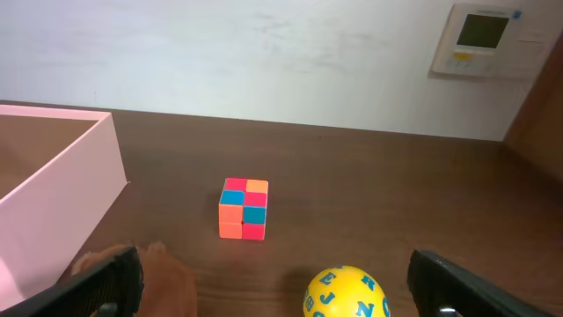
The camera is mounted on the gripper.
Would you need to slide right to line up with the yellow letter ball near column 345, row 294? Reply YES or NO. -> YES.
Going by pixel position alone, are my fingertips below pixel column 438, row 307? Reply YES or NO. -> NO.
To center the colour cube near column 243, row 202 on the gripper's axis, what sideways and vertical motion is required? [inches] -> 1.6in to the left; 4.0in down.
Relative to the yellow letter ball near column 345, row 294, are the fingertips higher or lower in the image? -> Higher.
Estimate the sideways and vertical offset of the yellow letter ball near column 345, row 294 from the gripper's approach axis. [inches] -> 1.9in to the right; 4.1in down.
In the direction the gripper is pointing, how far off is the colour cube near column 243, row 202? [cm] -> Approximately 18.8cm.
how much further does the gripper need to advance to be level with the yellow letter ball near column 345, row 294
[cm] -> Approximately 7.5cm.
